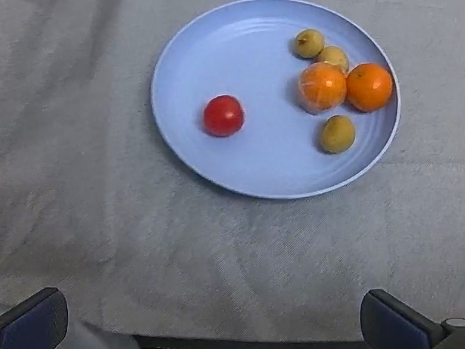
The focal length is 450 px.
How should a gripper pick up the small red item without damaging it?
Gently, with a light squeeze
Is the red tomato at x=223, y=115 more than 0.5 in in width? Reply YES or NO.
YES.
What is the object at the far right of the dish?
It is a small, round orange fruit.
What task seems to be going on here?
Sorting or picking up produce
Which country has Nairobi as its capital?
Nairobi is the capital of Kenya.
